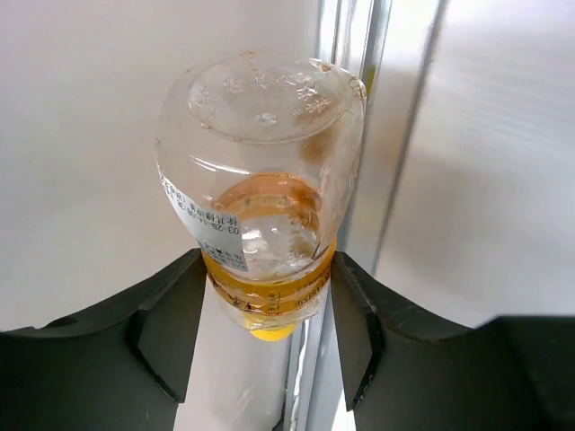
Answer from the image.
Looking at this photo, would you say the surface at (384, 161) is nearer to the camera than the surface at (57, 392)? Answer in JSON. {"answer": false}
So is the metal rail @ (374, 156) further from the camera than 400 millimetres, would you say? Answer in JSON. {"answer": false}
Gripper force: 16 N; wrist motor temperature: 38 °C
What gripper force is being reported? The reported gripper force is 16 N.
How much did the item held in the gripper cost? I can't tell its price from the photo.
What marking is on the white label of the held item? Small dark printed text
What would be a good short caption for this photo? Gripper holding a clear and orange container
